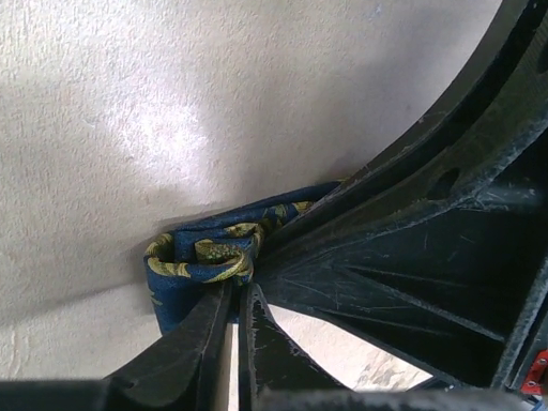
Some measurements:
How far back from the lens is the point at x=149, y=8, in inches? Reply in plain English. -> Estimated at 4.5 inches.
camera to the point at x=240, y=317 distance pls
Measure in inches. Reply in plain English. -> 4.4 inches, roughly.
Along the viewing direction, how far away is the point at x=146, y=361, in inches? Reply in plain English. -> 3.2 inches, roughly.
